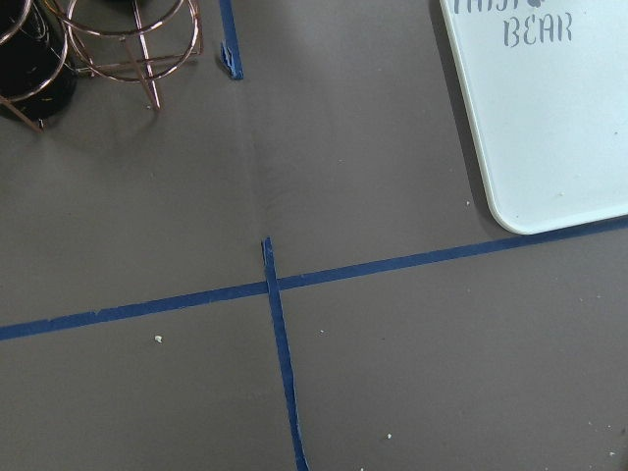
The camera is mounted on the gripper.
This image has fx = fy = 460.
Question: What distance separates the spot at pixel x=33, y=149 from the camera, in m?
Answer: 0.352

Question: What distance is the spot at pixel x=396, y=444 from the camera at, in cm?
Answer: 37.8

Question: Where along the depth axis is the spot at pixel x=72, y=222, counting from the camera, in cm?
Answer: 35.1

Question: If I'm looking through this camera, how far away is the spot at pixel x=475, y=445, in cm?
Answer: 39.1

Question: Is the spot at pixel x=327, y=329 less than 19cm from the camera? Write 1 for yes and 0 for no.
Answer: 0

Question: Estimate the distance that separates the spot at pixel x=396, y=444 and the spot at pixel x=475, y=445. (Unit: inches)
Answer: 2.8

